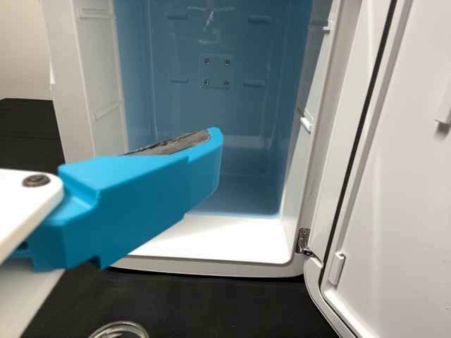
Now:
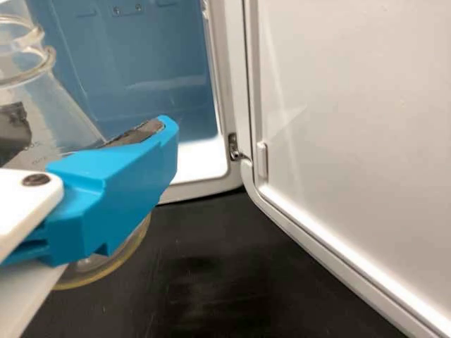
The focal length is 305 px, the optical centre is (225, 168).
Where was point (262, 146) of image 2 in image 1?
[340, 257]
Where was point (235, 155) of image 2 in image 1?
[304, 251]
